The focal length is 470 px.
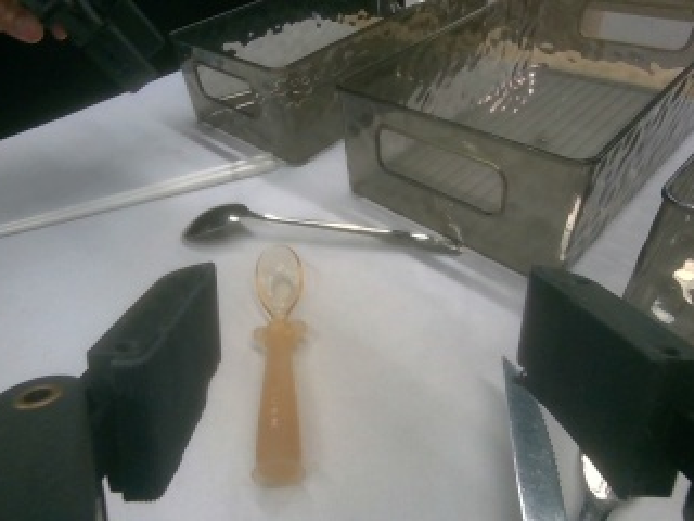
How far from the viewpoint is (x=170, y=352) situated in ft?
0.236

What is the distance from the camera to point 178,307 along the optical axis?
3.11 inches

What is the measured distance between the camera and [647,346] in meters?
0.074

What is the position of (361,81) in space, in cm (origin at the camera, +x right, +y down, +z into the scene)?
(0.9, -11.1, 29.4)

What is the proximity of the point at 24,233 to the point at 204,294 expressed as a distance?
0.322 meters

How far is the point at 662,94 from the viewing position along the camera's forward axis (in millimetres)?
238

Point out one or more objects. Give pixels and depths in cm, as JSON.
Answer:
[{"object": "orange plastic spoon", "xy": [276, 359], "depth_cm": 22.4}, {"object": "knife", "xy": [536, 454], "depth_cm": 17.5}]

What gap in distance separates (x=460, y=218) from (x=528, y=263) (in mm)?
43

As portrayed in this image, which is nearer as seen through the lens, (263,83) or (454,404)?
(454,404)

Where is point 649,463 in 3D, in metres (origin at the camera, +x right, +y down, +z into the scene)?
(0.047, 0.032, 0.075)

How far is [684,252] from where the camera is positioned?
18.3cm

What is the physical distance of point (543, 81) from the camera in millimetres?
422

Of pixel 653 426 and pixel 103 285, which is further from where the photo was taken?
pixel 103 285

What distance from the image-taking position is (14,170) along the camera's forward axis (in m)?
0.401

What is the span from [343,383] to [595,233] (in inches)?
6.29

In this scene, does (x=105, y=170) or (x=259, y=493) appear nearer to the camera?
(x=259, y=493)

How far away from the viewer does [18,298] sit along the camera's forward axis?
0.282m

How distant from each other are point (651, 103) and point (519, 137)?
130 millimetres
